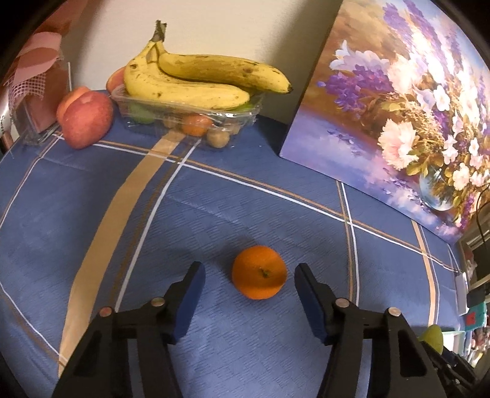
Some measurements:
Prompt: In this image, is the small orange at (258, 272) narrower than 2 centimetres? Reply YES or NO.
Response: NO

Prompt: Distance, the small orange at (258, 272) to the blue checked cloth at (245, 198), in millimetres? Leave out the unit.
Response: 82

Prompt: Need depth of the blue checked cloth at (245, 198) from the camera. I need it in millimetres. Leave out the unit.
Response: 179

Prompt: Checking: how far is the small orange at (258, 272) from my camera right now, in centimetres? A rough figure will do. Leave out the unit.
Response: 12

